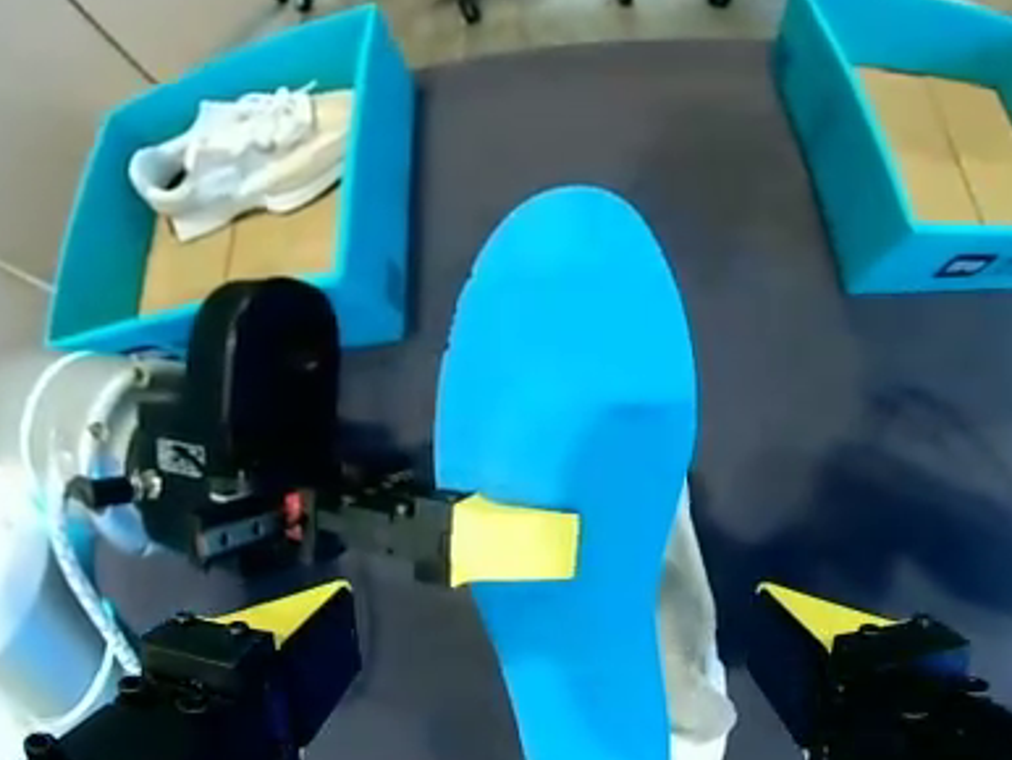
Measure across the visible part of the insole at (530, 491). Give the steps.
Physical size ≈ 7.9 cm
Endpoints: (438, 484), (676, 504)
Size in the image = √((676 − 438)² + (504 − 484)²) = 239 px
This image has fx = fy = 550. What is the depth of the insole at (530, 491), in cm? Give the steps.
Depth = focal length × physical size ÷ size in the image = 550 × 7.9 ÷ 239 = 18.2 cm
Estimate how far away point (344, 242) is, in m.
0.357
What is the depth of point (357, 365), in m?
0.488
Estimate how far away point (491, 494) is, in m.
0.179
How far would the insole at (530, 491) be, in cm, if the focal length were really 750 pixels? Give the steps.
Depth = focal length × physical size ÷ size in the image = 750 × 7.9 ÷ 239 = 24.8 cm
